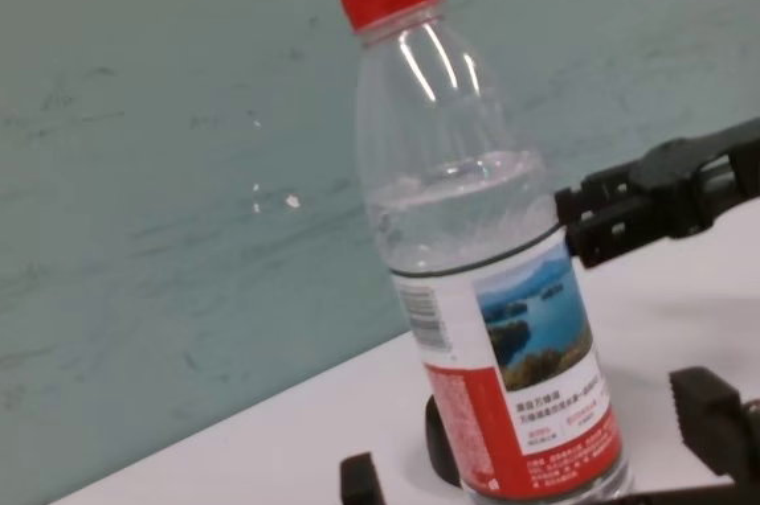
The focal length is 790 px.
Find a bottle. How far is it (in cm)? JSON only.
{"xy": [470, 241], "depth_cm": 25.6}
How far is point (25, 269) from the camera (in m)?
0.49
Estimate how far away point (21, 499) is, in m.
0.51
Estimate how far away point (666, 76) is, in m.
0.67
